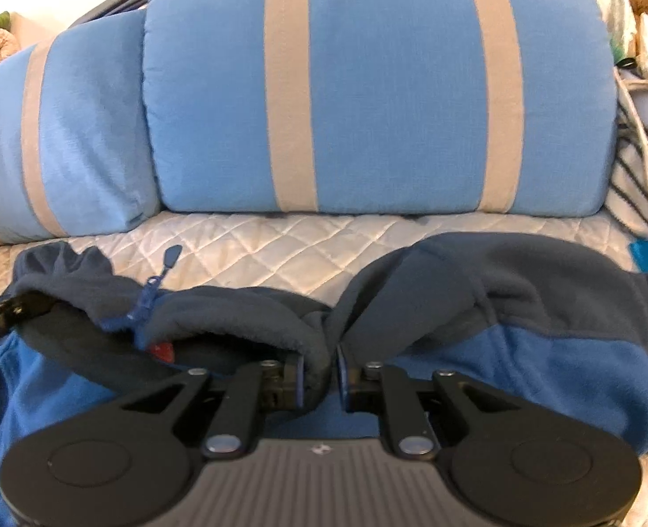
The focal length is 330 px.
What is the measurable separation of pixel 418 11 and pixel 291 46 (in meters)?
0.129

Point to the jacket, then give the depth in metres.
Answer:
[541, 288], 0.181 metres

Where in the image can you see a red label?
[163, 351]

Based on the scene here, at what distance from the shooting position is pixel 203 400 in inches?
2.99

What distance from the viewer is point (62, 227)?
0.368m

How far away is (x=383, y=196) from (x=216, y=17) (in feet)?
0.861

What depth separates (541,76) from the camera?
0.799 ft

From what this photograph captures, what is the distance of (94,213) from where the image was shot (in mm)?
348

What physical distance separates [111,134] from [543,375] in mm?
474

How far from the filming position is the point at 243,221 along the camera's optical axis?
14.25 inches

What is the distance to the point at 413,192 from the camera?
1.051 feet

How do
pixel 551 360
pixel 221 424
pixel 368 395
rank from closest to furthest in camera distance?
pixel 221 424
pixel 368 395
pixel 551 360

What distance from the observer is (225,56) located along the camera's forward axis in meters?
0.271

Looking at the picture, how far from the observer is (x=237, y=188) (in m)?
0.337

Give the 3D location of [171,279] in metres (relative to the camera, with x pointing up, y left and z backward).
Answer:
(-0.015, 0.152, -0.303)

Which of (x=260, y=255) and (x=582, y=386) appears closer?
(x=582, y=386)

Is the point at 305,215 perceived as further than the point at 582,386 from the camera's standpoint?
Yes

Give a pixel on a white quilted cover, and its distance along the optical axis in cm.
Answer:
(277, 245), 32.9 cm

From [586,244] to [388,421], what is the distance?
36.3 cm

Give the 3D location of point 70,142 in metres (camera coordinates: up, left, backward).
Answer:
(0.153, 0.315, -0.298)
